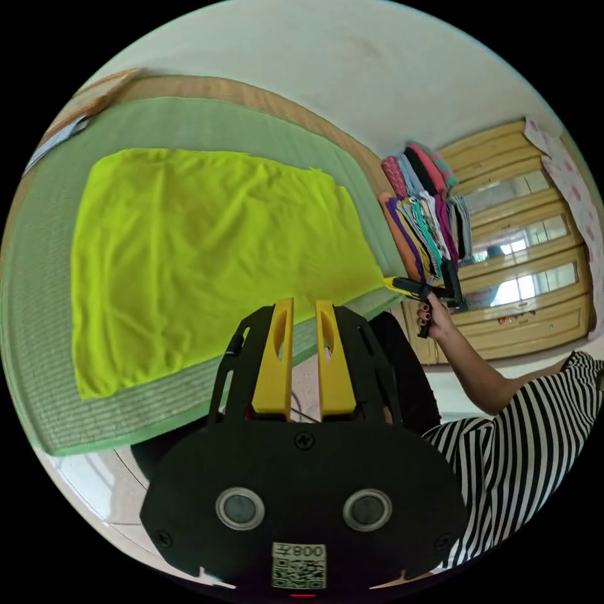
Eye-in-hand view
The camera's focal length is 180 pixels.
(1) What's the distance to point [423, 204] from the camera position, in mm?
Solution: 766mm
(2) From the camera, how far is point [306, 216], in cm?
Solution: 42.1cm
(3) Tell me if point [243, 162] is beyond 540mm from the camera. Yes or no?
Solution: no
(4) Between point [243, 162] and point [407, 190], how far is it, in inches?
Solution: 57.6in
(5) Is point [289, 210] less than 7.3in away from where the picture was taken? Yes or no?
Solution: no
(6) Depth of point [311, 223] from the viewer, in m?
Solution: 0.425m
